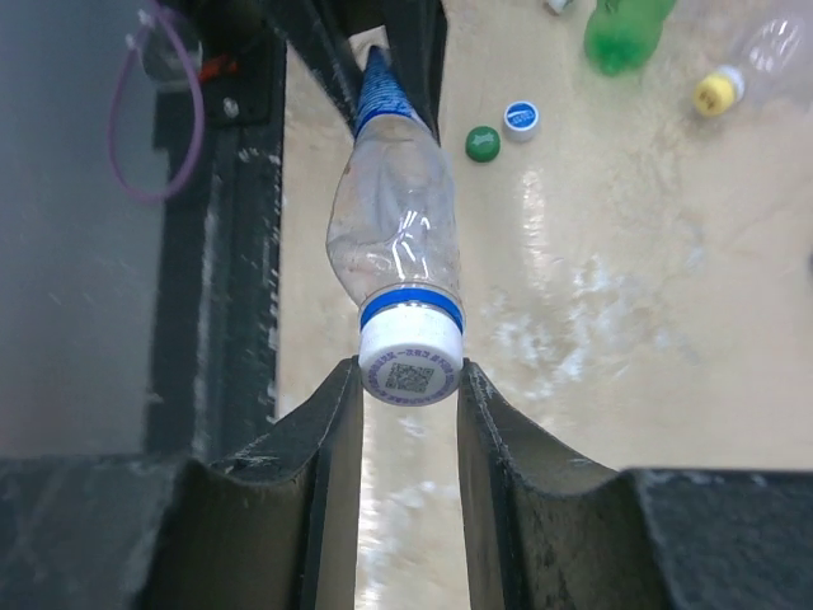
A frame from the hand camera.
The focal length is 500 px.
If the green bottle at (623, 34) and the green cap at (484, 139) traded places, would the green cap at (484, 139) end up to the right or left of the green bottle at (623, 34)?
right
Of the two ends of the x-interval covering the green bottle at (623, 34) and the green cap at (484, 139), which, left or right, is set by the green cap at (484, 139)?
left
In a top-to-bottom list of what's in the photo, would the green bottle at (623, 34) be placed ahead of the green cap at (484, 139)?
yes
